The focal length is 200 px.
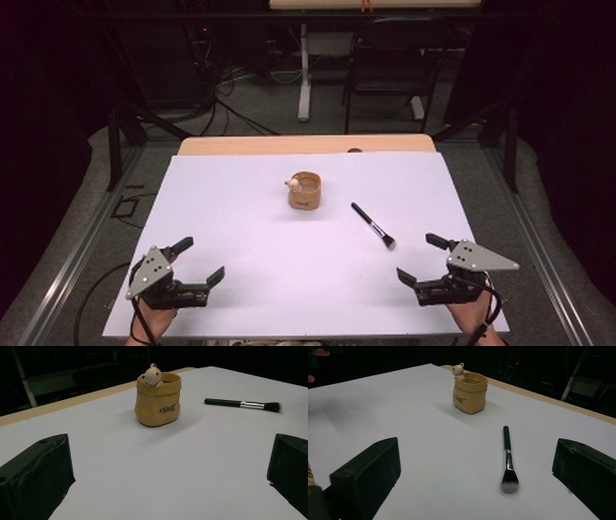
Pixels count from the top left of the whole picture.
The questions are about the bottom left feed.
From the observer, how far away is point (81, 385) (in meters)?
1.351

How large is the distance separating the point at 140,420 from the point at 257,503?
22.8 centimetres

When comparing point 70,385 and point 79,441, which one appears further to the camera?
point 70,385

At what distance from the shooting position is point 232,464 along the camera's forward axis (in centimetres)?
27.9

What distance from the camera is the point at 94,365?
175.5 centimetres

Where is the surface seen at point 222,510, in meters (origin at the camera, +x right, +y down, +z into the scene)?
(0.075, 0.084, 0.216)

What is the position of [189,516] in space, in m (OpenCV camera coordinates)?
(0.038, 0.089, 0.210)

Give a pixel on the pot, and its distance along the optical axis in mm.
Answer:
(158, 399), 341 mm

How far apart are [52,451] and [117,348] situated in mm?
2014

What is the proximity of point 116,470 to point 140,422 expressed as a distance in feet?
0.411

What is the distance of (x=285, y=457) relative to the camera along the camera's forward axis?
8.3 cm

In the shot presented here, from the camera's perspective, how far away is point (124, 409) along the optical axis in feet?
1.426

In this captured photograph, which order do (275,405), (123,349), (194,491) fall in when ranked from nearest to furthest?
(194,491) < (275,405) < (123,349)

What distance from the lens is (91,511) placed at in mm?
217

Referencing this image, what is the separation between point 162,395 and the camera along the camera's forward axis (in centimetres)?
33.8

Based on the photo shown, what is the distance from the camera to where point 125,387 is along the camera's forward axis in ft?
1.963

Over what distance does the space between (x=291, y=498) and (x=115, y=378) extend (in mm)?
1431

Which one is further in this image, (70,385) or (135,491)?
(70,385)
